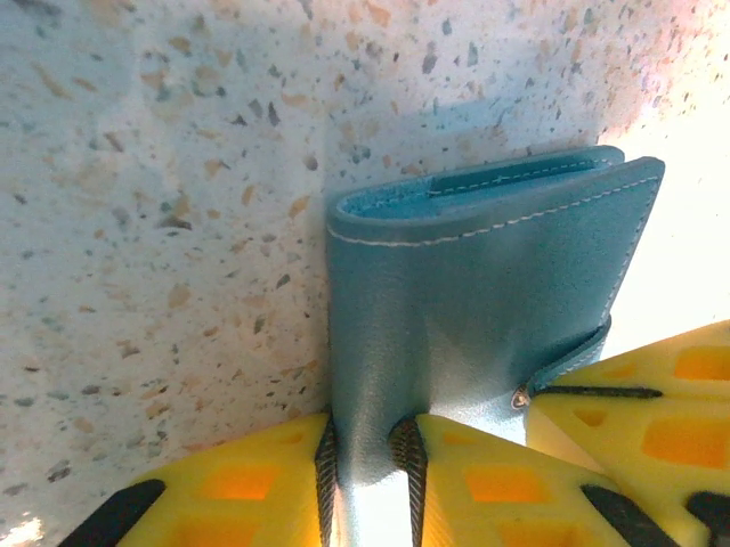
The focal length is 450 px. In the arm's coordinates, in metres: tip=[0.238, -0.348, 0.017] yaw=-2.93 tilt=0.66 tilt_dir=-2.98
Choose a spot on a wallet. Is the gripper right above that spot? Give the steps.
Wallet: pixel (477, 276)
Spot straight below the gripper: (371, 435)
Gap right in the image ≈ 0.013 m
Gap up in the image ≈ 0.040 m
Image right, in the arm's axes = (cos(yaw), sin(yaw)) = (cos(-2.93), sin(-2.93)) = (-0.978, -0.210)
Image up, in the arm's axes = (-sin(yaw), cos(yaw)) = (0.210, -0.978)
Move = gap right * image right + gap up * image up = 0.013 * (-0.978, -0.210) + 0.040 * (0.210, -0.978) = (-0.004, -0.042) m
New position = tip + move = (0.238, -0.348) + (-0.004, -0.042) = (0.234, -0.390) m
Distance to move = sqrt((-0.004)^2 + (-0.042)^2) = 0.042 m
Lined up (within 0.02 m)? 0.042 >= 0.02, so no
